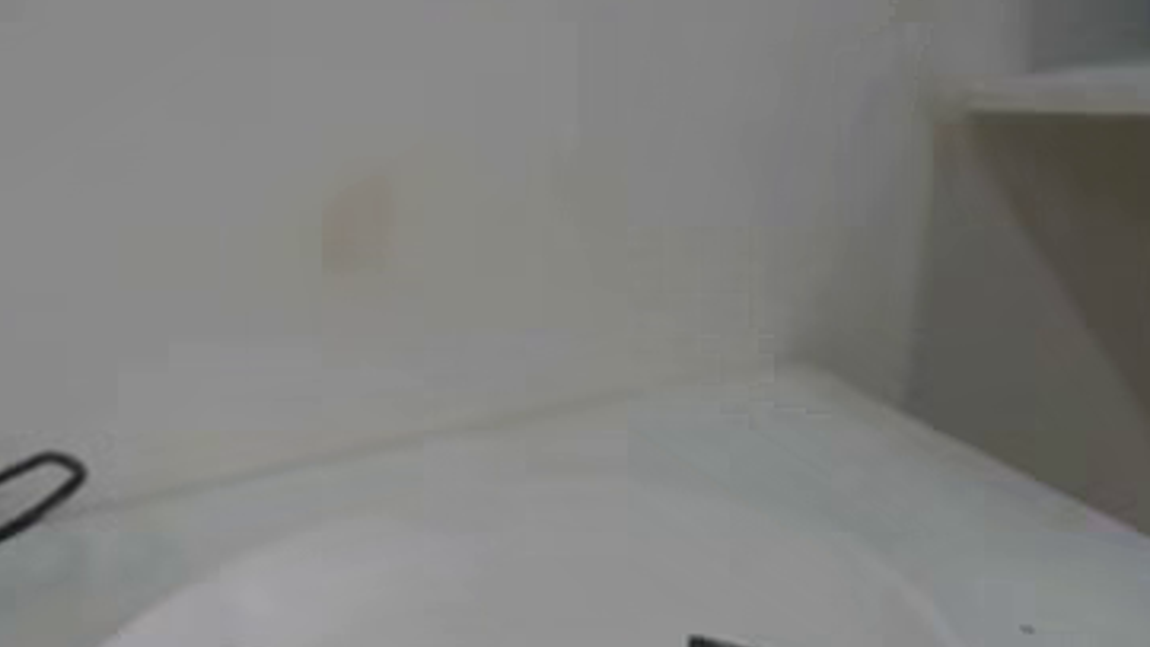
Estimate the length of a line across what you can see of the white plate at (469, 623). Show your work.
True size ~ 30.7 cm
Edge pixels: (134, 623), (934, 615)
Size in pixels = sqrt((934 - 134)**2 + (623 - 615)**2) = 800 px
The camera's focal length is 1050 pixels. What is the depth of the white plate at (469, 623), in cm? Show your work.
Distance = focal length * true size / size in pixels = 1050 * 30.7 / 800 = 40.3 cm
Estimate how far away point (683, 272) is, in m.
0.670
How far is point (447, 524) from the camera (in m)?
0.490
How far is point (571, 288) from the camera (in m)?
0.661
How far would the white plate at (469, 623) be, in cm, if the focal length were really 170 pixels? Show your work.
Distance = focal length * true size / size in pixels = 170 * 30.7 / 800 = 6.5 cm
